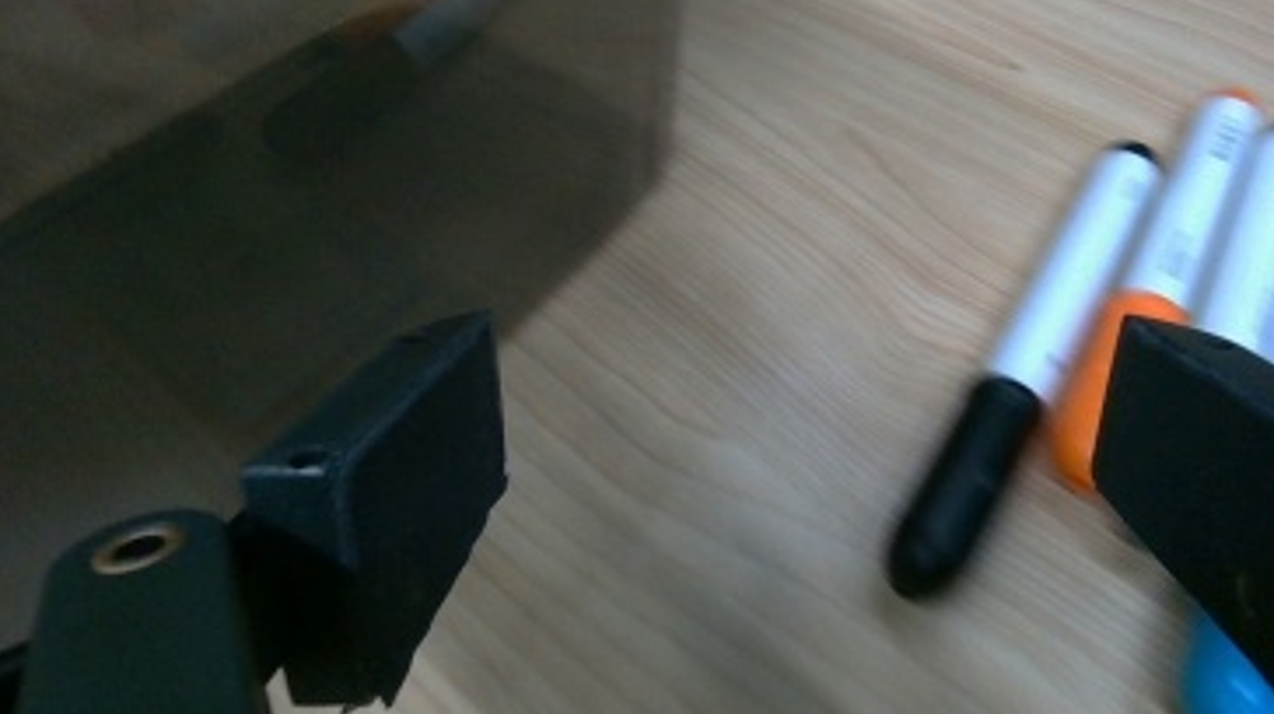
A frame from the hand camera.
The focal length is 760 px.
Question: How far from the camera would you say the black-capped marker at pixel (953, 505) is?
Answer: ~138 mm

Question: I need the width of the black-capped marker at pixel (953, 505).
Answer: ~13 mm

